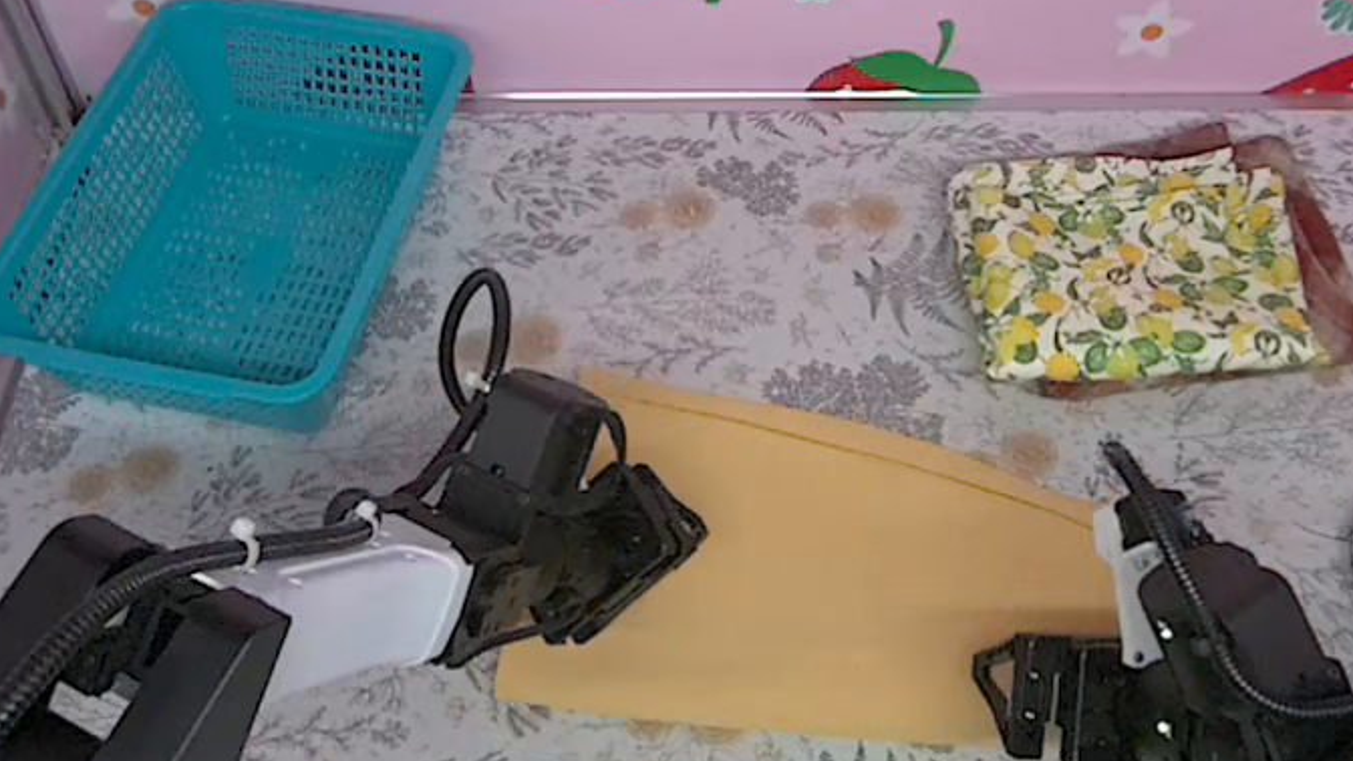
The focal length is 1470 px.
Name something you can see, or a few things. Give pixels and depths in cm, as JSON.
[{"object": "red plaid skirt", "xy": [1345, 327], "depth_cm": 107.6}, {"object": "teal plastic basket", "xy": [220, 232], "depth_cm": 115.8}]
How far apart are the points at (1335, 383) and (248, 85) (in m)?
0.872
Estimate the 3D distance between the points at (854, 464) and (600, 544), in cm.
23.8
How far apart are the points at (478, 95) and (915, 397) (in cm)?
47.5
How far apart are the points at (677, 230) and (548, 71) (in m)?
0.190
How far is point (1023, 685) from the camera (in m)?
0.775
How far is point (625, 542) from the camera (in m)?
0.857
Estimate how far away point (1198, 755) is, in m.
0.708
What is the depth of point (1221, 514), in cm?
100.0
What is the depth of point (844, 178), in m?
1.195
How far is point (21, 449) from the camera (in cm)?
103.1
